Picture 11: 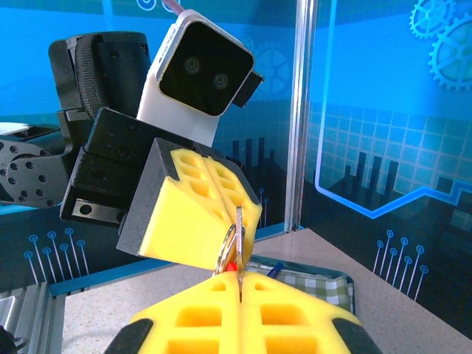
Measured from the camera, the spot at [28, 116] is 585 millimetres away.
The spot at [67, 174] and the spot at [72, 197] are 86 millimetres apart.
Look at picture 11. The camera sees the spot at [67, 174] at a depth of 224 millimetres.
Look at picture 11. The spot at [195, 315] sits 72 millimetres from the camera.
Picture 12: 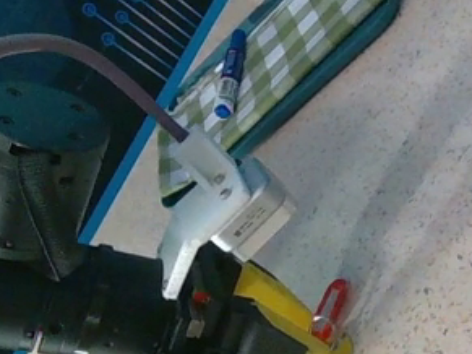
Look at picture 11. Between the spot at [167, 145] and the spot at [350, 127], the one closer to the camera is the spot at [167, 145].
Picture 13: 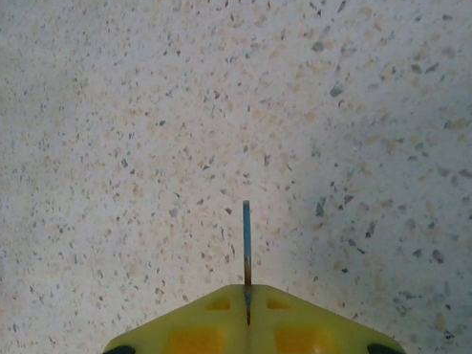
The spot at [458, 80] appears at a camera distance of 95 millimetres.
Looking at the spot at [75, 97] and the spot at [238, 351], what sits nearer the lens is the spot at [238, 351].
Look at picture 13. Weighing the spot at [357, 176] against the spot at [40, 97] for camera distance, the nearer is the spot at [357, 176].
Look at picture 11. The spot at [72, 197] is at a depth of 152 millimetres.
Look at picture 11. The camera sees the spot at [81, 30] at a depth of 579 millimetres.
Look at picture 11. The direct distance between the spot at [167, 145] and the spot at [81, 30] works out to 590 millimetres.
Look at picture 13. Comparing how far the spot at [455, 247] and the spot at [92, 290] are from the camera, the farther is the spot at [92, 290].
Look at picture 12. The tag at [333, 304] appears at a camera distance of 387 millimetres.
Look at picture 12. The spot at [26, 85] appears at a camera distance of 301 millimetres.
